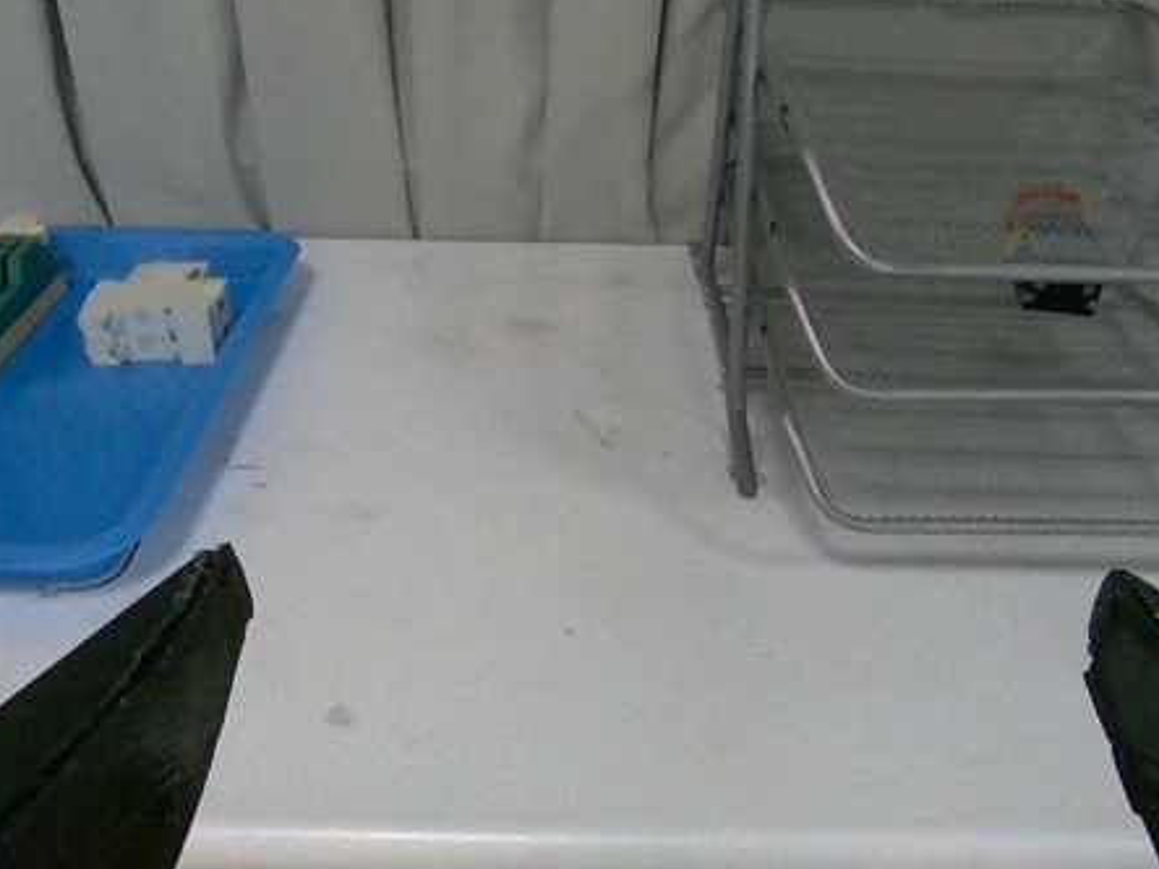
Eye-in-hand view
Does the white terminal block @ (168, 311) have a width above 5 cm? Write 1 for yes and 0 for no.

1

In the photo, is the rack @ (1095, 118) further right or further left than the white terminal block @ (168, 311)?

Right

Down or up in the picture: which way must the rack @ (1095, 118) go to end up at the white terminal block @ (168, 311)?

Down

